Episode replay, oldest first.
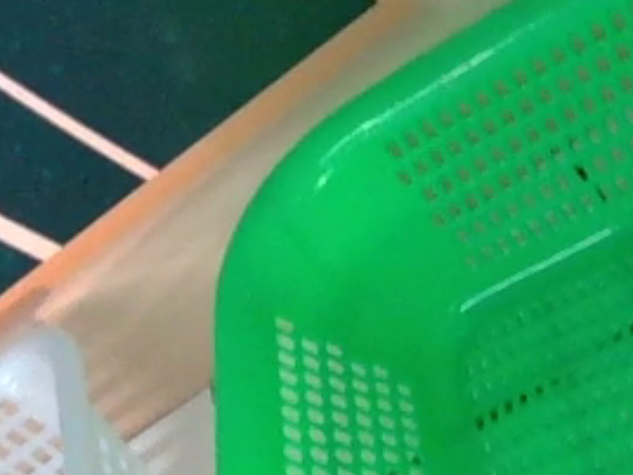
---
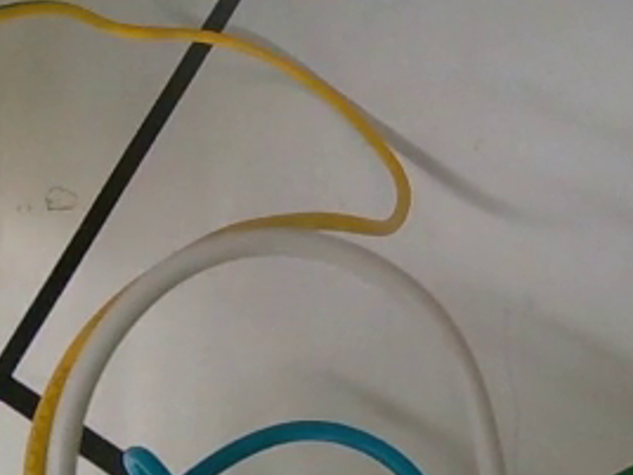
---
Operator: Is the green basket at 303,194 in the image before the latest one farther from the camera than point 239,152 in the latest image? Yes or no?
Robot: yes
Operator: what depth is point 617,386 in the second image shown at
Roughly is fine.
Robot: 0.12 m
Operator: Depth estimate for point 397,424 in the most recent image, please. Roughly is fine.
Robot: 0.12 m
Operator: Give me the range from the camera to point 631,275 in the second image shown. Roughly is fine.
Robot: 0.12 m
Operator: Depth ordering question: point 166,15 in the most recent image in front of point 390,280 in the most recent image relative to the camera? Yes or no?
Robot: no
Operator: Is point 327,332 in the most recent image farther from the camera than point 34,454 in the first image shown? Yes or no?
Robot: no
